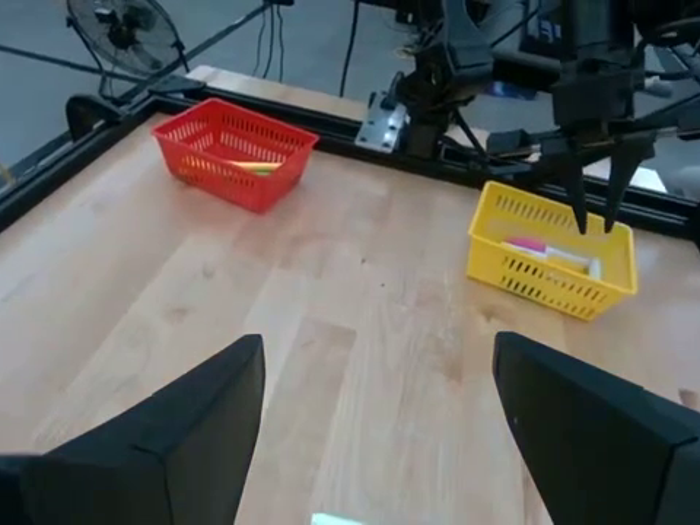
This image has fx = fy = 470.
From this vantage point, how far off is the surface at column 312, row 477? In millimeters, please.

311

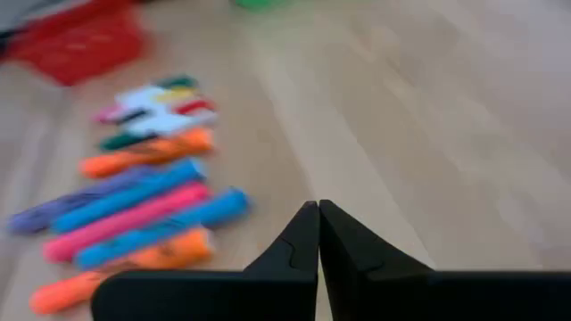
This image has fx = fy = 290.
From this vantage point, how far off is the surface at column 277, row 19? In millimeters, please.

360

